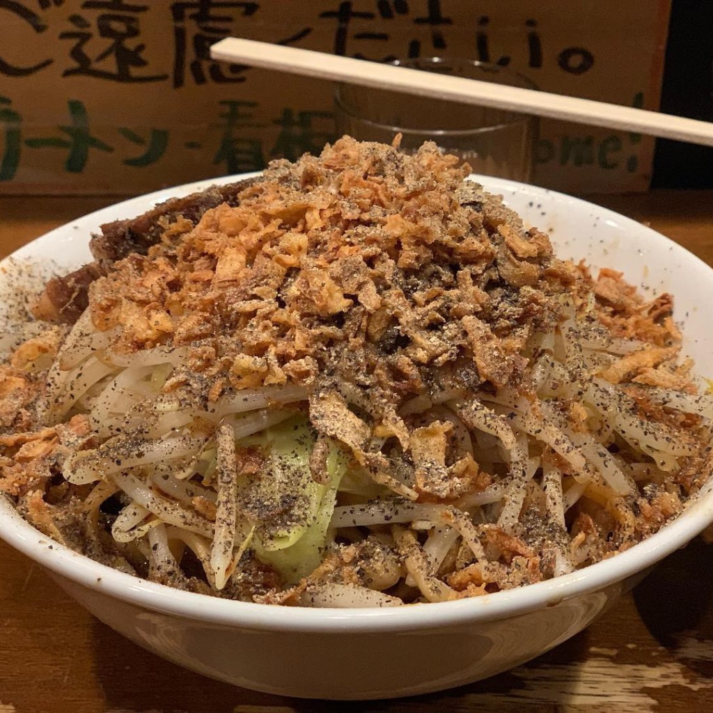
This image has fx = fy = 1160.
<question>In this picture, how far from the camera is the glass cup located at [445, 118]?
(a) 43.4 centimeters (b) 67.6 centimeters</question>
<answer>(a)</answer>
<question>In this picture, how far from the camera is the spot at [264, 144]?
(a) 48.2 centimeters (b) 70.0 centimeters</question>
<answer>(a)</answer>
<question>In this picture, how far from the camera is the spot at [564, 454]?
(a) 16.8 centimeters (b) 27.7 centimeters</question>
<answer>(b)</answer>
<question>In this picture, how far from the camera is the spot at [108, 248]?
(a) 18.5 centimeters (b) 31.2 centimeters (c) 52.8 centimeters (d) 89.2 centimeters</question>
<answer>(b)</answer>
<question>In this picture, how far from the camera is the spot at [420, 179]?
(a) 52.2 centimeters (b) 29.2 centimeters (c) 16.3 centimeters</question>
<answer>(b)</answer>
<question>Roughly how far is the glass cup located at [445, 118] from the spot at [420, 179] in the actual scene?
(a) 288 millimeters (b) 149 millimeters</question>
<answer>(b)</answer>
